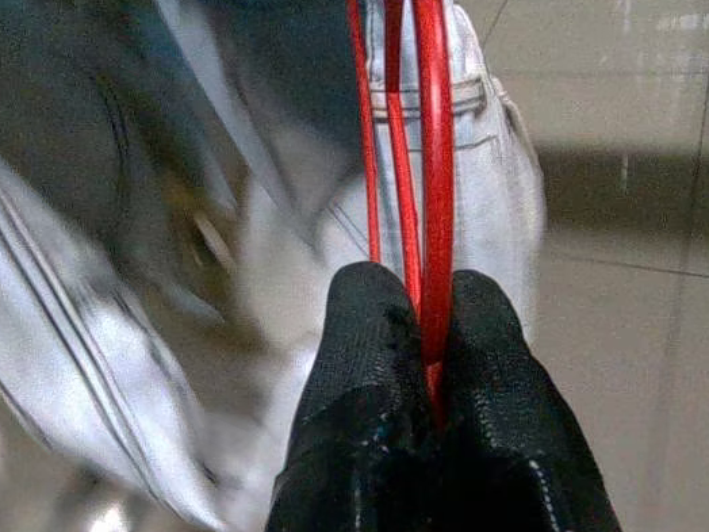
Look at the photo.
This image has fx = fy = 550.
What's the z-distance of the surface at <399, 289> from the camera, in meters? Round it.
0.08 m.
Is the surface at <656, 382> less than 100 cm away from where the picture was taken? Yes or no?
Yes.
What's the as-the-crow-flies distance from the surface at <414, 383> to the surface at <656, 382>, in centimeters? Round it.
85 cm.
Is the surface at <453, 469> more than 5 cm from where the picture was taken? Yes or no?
Yes.
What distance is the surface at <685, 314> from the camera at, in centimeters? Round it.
83 cm.
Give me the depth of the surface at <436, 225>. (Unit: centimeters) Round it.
7 cm.
